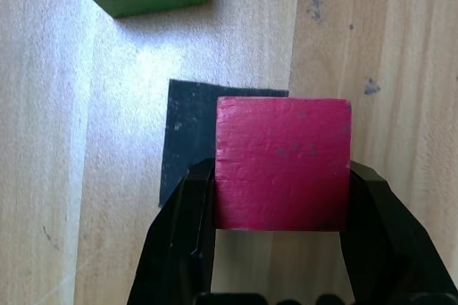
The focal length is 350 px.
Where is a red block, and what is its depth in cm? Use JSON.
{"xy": [281, 162], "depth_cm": 10.3}
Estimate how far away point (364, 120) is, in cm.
14.9
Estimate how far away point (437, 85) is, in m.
0.150
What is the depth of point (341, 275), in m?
0.152
